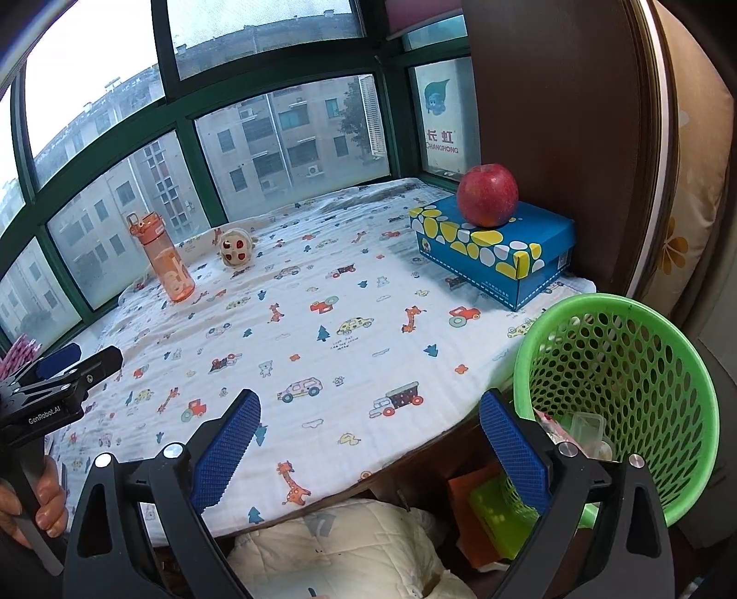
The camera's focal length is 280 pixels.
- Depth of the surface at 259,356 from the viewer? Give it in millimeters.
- 376 millimeters
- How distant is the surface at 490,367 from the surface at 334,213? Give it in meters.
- 0.618 meters
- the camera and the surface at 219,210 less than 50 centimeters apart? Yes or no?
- no
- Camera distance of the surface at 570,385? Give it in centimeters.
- 33.1 centimeters
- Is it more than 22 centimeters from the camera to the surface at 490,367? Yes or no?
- yes
